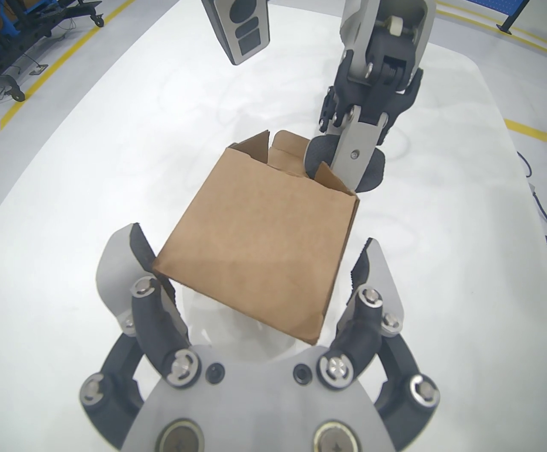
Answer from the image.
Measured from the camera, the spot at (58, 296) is 6 inches away.
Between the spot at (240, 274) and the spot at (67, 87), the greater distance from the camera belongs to the spot at (67, 87).
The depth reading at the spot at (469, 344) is 6 inches.
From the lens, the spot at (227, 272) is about 4 inches away.
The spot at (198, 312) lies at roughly 6 inches from the camera.
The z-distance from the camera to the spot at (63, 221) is 7 inches.
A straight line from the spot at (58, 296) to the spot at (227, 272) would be 7 inches long.
